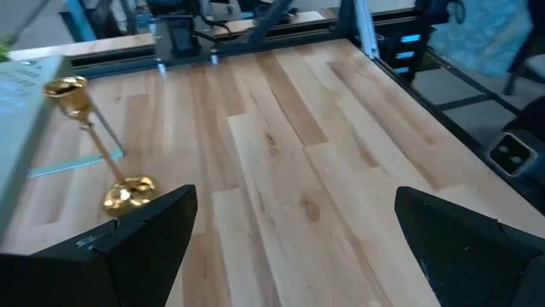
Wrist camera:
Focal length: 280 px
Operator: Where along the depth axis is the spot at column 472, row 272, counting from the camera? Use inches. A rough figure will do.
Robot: 3
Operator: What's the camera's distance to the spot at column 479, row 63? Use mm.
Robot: 2211
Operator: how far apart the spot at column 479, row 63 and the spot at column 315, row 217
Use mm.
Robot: 2619
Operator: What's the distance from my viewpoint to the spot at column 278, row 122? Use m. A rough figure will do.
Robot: 0.44
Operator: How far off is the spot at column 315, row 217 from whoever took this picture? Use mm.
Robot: 322
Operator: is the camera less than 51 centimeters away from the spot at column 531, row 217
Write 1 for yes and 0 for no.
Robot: 1
